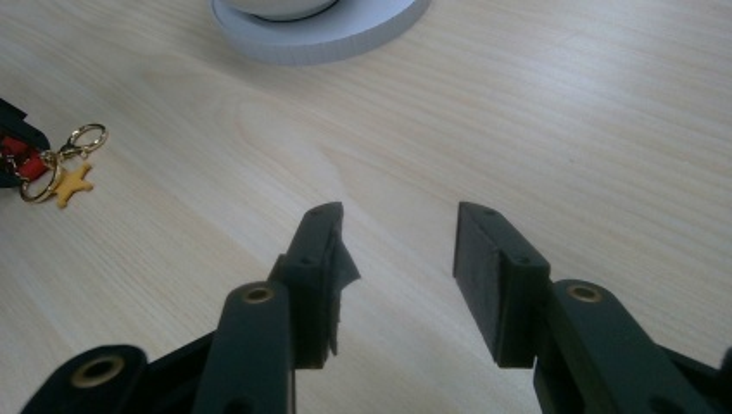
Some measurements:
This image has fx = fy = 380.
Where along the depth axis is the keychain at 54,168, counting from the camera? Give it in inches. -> 8.9in
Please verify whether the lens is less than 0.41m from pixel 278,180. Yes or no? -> Yes
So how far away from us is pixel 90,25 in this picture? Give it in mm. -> 307mm
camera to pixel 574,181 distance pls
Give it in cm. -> 17.7cm
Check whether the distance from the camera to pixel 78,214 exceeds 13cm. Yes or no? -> Yes
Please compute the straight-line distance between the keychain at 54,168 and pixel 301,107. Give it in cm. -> 15.4cm
